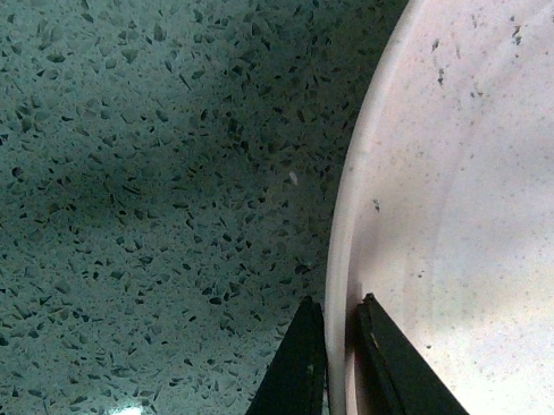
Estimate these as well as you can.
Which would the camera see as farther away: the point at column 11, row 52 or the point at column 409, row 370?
the point at column 11, row 52

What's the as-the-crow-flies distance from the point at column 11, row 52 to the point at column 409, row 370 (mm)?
100 millimeters

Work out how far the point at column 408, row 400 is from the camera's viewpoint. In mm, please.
67 millimeters

